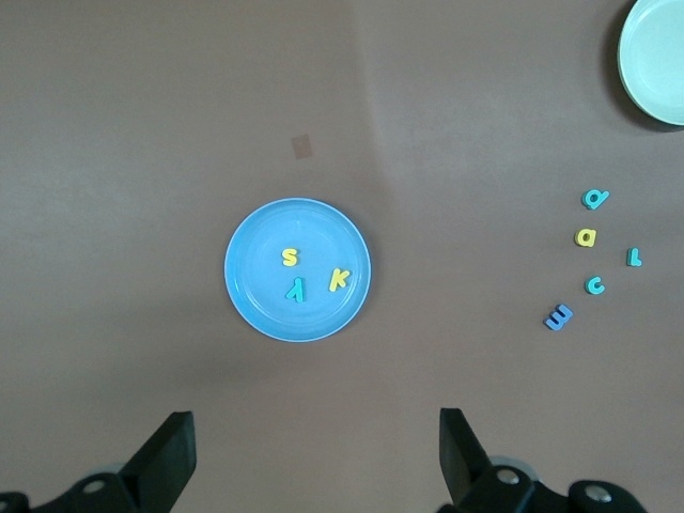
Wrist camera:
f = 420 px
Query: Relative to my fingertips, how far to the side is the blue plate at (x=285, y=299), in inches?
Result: 2.9 to the left
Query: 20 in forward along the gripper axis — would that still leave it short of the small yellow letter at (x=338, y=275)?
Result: Nope
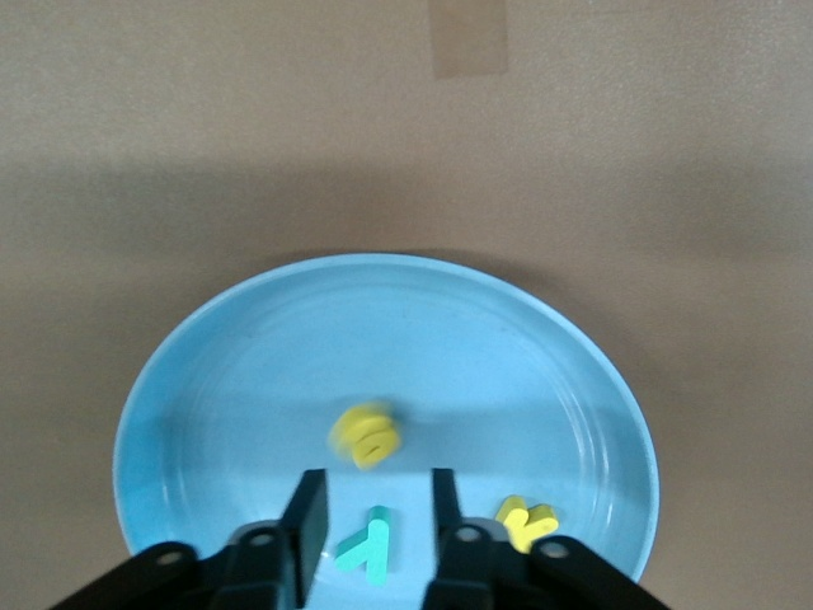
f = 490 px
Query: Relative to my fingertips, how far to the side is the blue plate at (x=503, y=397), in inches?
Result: 1.8 to the right
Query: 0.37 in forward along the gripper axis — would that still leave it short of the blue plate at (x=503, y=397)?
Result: Yep
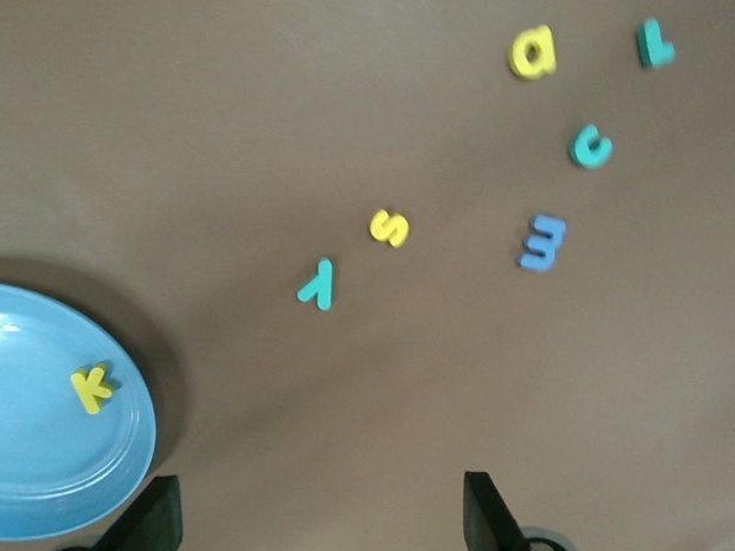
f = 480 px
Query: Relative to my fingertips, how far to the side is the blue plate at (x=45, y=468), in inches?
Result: 8.5 to the left
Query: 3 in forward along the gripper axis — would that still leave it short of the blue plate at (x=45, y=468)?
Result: Yep
